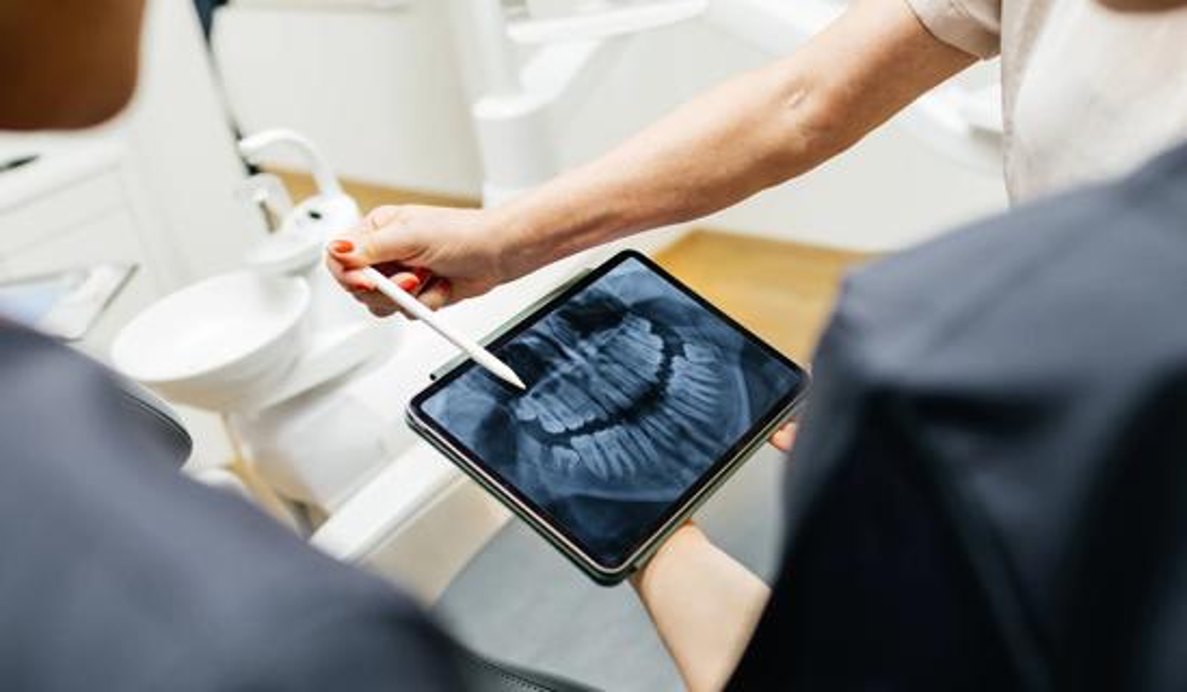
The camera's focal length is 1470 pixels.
width of the white stylus at (442, 327)? A rough figure will do. Spell it out. -> one centimetre
Camera distance of the white dental sink basin? A rough figure will do. Spell it out. -> one hundred fifty-three centimetres
Whats the length of the white dental sink basin
A rough figure will do. Spell it out. -> twenty centimetres
